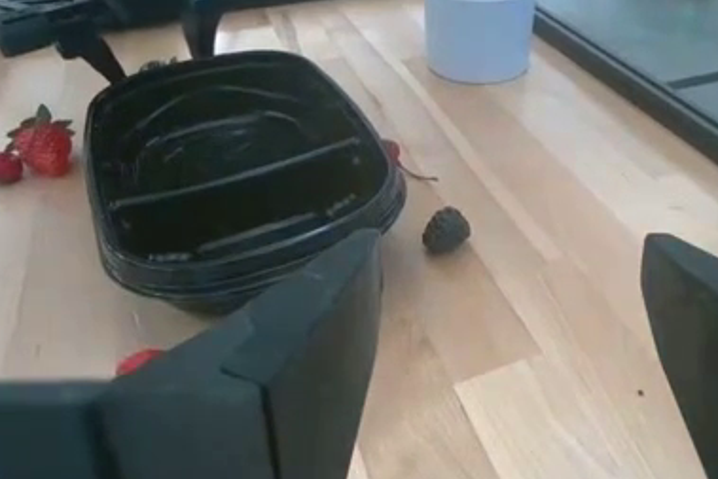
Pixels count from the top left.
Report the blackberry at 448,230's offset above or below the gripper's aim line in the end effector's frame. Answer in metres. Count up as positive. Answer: -0.10
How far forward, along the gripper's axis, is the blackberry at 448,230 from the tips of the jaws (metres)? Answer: 0.22
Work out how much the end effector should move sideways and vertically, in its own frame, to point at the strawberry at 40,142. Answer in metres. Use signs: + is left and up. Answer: [0.28, -0.07]
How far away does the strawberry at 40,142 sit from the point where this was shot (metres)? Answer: 0.40
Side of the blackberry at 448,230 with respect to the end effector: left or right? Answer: left
